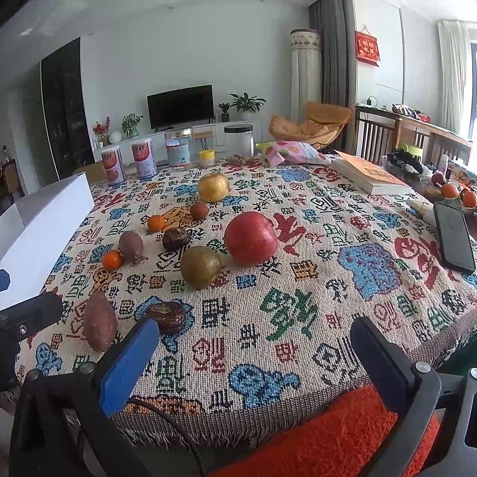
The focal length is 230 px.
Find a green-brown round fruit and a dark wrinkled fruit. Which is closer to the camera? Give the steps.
Green-brown round fruit: pixel (201, 264), depth ≈ 24.2 cm
Dark wrinkled fruit: pixel (168, 314), depth ≈ 20.8 cm
Compare the depths: 20.8 < 24.2
Answer: dark wrinkled fruit
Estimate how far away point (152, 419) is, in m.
0.144
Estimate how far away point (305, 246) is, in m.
0.321
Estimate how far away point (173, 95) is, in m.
2.277
